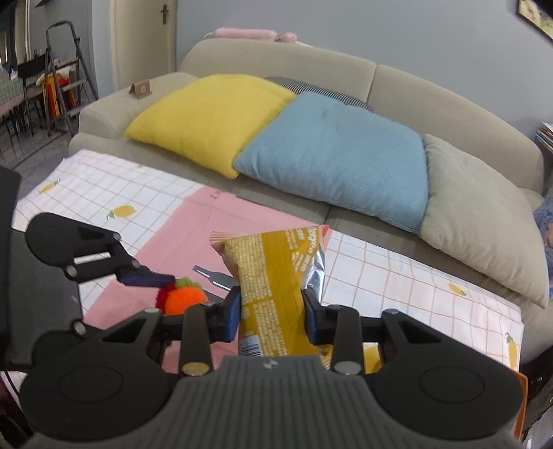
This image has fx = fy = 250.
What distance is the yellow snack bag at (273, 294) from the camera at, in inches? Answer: Around 5.0 inches.
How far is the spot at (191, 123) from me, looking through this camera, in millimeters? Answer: I'd estimate 586 millimeters.
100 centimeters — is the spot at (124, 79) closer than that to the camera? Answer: No.
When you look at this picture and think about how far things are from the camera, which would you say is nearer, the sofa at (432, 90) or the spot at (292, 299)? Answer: The nearer one is the spot at (292, 299).
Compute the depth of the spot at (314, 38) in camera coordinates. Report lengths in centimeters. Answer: It's about 102.0 centimeters away.
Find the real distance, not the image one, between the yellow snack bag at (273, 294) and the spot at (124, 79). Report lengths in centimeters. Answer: Approximately 282.9 centimeters.
